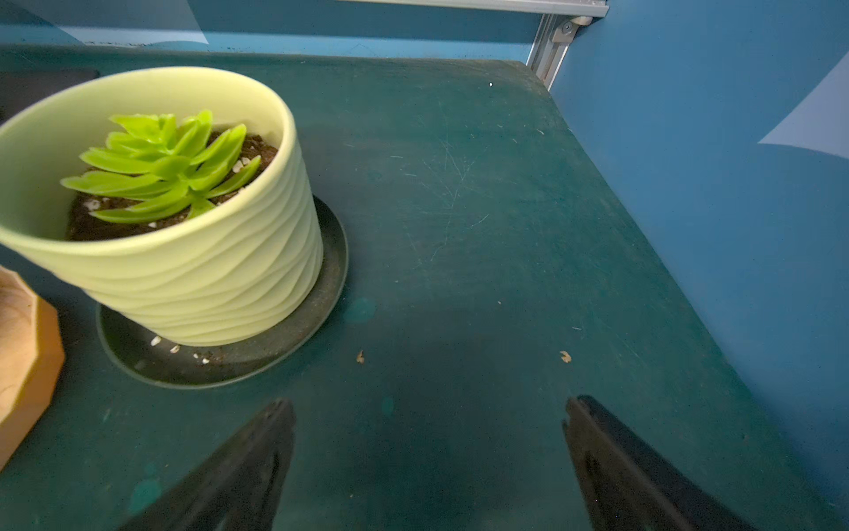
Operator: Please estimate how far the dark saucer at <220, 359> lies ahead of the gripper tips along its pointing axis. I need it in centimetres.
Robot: Approx. 6.1 cm
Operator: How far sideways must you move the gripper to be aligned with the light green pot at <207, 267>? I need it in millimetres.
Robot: Left: 86 mm
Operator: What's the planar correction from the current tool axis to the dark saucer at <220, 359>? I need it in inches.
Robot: Left: 4.4 in and down: 1.2 in
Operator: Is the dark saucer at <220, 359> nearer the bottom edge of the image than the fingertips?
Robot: No
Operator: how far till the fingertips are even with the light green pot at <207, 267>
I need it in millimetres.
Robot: Approx. 41 mm
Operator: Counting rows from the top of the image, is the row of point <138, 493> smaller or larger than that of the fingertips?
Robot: Larger
